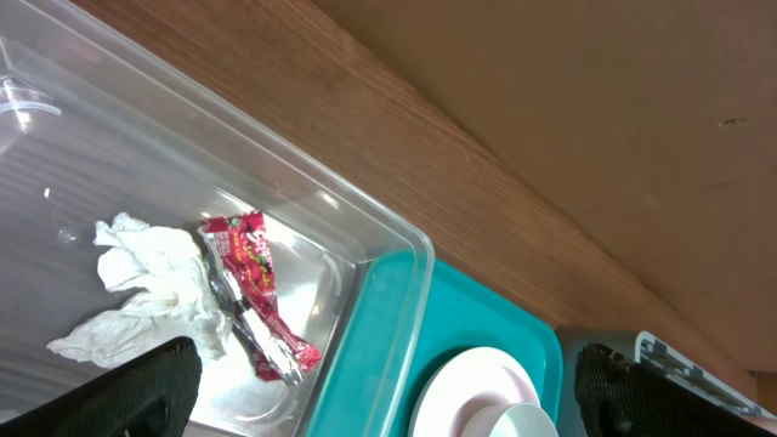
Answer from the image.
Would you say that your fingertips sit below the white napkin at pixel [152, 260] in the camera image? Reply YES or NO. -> YES
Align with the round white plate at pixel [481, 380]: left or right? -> right
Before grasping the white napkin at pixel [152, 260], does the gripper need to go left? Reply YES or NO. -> YES
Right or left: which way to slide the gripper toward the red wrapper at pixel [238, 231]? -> left
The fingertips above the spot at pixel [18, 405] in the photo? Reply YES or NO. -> YES
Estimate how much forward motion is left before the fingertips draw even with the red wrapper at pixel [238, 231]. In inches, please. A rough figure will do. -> 7 in
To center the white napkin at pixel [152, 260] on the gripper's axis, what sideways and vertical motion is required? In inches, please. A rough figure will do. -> left by 6 in; down by 3 in
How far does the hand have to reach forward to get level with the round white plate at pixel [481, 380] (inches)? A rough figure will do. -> 9 in
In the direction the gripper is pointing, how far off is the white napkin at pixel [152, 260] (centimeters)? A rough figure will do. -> 16 cm
